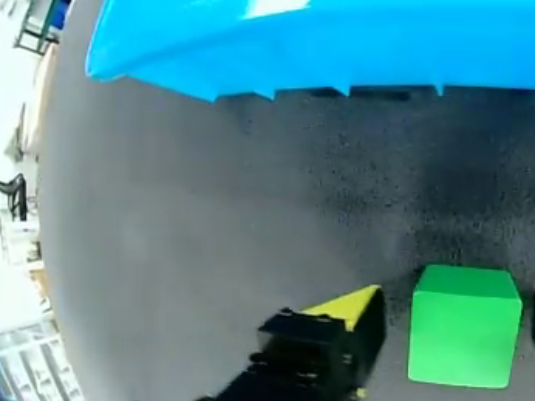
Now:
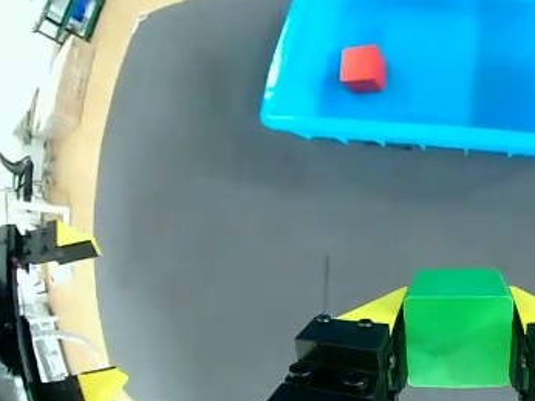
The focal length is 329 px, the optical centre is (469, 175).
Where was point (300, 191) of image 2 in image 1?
[202, 200]
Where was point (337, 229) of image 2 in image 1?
[267, 276]
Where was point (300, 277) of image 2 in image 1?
[227, 354]
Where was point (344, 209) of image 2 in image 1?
[272, 236]
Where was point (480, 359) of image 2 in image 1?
moved
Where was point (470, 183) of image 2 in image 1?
out of view
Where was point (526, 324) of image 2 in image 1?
on the gripper
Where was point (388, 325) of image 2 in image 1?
on the gripper
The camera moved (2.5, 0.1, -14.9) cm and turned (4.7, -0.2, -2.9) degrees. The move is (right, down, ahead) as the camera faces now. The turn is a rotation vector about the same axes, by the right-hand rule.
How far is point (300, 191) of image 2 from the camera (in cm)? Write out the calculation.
In image 1: (202, 200)
Lens distortion: too large to triangulate
Estimated depth ≈ 26.1 cm
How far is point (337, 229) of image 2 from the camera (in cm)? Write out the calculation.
In image 1: (267, 276)
Lens distortion: too large to triangulate
Estimated depth ≈ 25.7 cm
